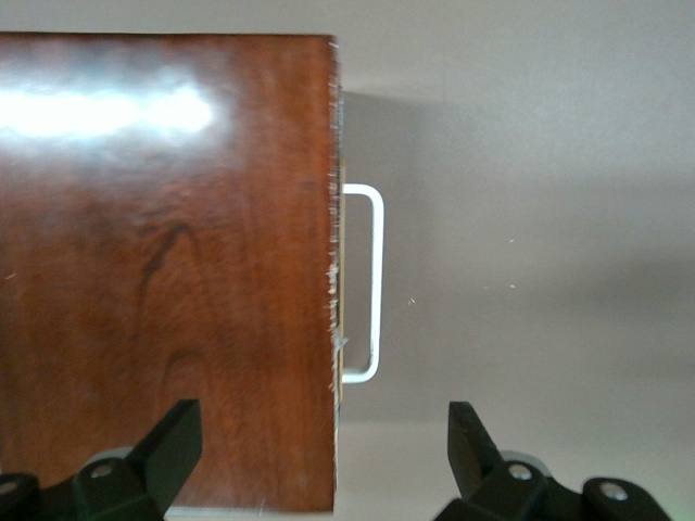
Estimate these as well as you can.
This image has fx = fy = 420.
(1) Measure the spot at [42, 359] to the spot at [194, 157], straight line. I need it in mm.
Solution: 184 mm
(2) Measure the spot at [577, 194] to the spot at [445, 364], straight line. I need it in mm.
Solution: 253 mm
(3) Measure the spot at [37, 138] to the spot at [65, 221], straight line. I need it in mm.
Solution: 53 mm
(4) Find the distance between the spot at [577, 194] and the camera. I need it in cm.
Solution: 48 cm
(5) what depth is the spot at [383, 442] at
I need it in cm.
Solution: 55 cm
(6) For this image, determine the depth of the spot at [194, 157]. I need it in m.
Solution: 0.26 m
